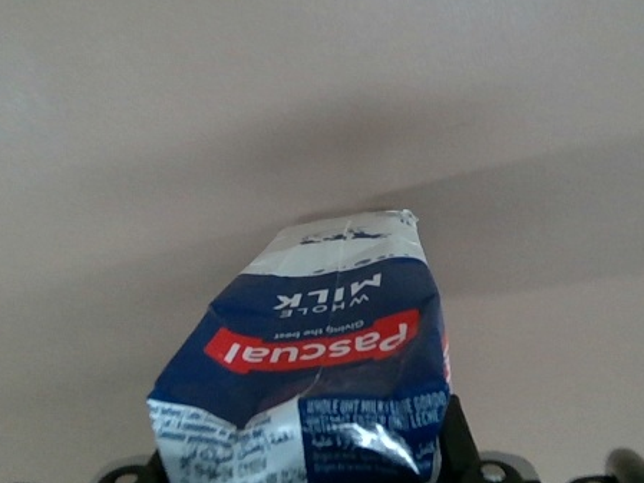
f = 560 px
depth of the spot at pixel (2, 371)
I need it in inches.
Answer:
17.1
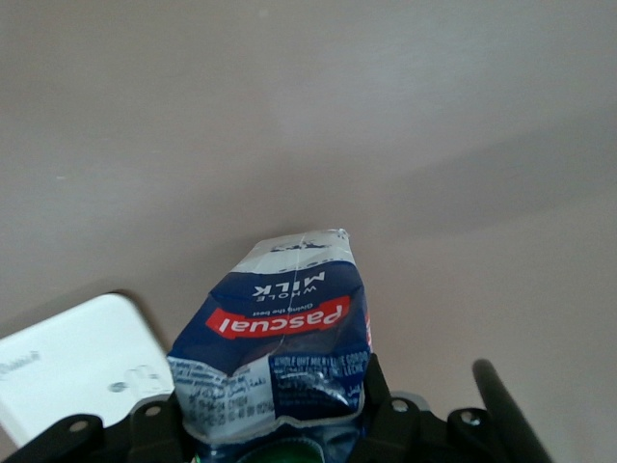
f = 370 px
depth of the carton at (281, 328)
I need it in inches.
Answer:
5.2
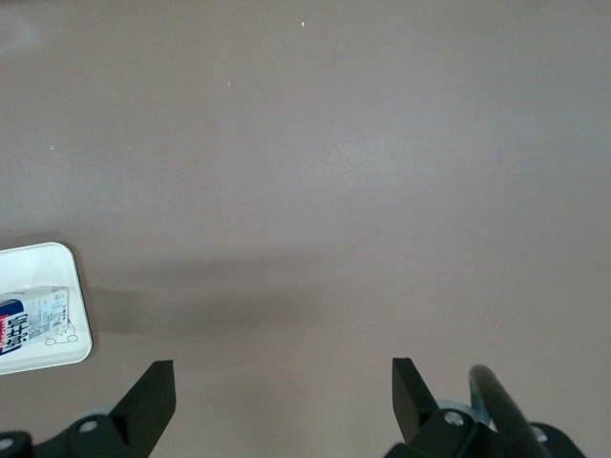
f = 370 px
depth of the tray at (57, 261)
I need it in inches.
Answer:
25.2
